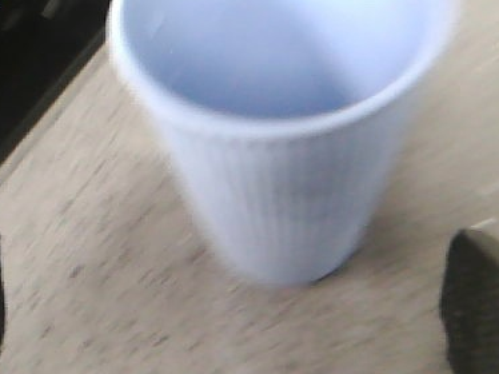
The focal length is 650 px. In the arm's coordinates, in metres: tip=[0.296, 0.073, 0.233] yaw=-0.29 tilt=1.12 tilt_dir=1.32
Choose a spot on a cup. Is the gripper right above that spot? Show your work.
Cup: pixel (280, 23)
Going straight down, the gripper lands: below the image
Error right in the image ≈ 0.016 m
Error up in the image ≈ 0.104 m
Image right, in the arm's axes = (cos(yaw), sin(yaw)) = (cos(-0.29), sin(-0.29)) = (0.958, -0.286)
Image up, in the arm's axes = (-sin(yaw), cos(yaw)) = (0.286, 0.958)
Move = error right · image right + error up · image up = 0.016 · (0.958, -0.286) + 0.104 · (0.286, 0.958) = (0.045, 0.095) m
Goal = tip + move = (0.296, 0.073) + (0.045, 0.095) = (0.341, 0.168) m
Length of the move = √(0.045² + 0.095²) = 0.105 m
Lined up (within 0.02 m)? 0.105 ≥ 0.02, so no
